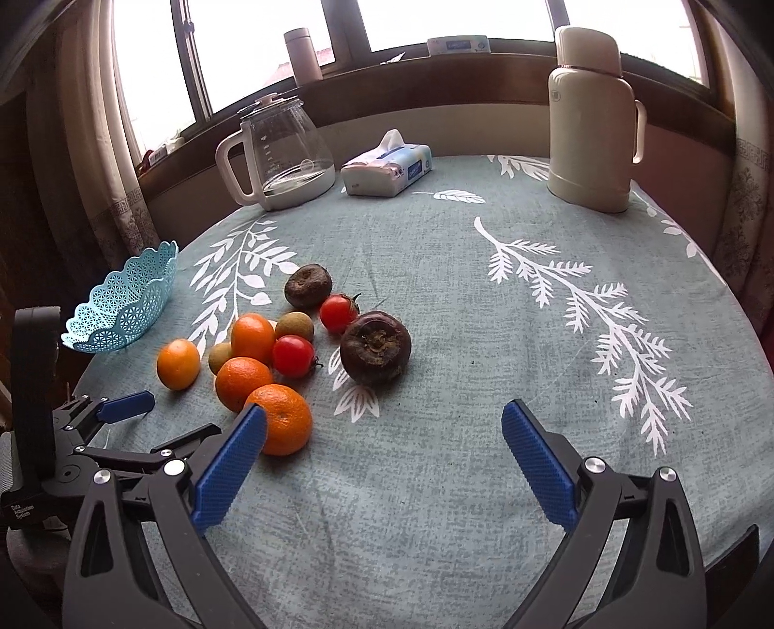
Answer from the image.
In this image, the depth of the tissue pack is roughly 379 millimeters.
The real-world width of the dark fruit seen at <377, 343> is close to 44 millimeters.
